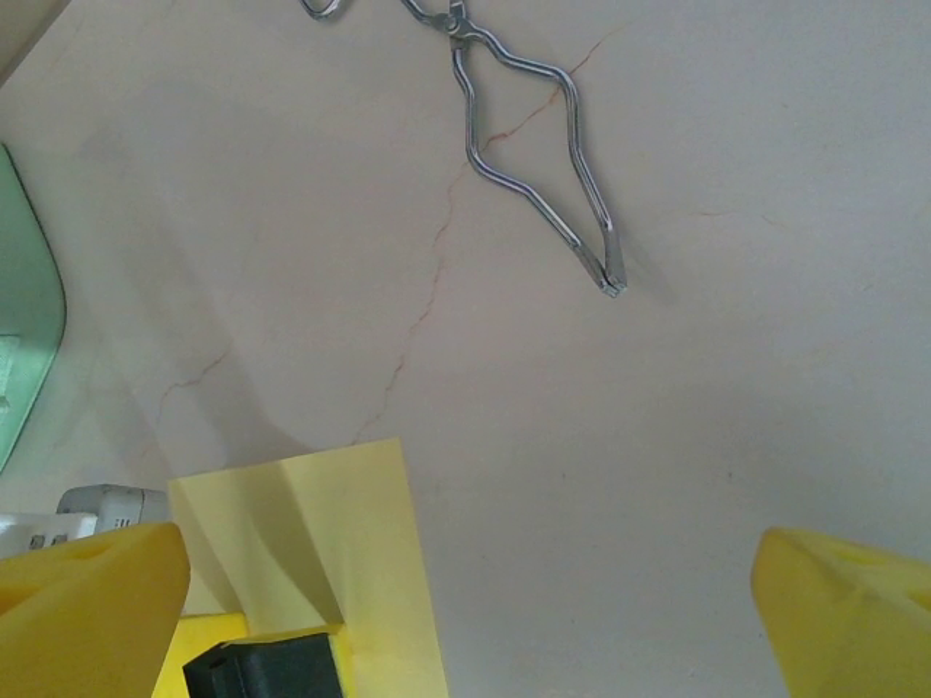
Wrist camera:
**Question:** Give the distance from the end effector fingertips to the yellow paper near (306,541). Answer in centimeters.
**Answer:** 20.2 cm.

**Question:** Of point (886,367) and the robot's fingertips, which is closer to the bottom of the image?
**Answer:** The robot's fingertips.

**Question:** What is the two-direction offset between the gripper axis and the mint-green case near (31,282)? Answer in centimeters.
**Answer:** Left by 31.4 cm / down by 6.8 cm.

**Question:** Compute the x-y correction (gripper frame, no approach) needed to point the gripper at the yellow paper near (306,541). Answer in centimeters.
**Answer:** Left by 7.7 cm / down by 13.2 cm.

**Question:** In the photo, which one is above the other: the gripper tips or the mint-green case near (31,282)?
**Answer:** The mint-green case near (31,282).

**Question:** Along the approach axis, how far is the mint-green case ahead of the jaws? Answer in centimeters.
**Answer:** 31.2 cm.

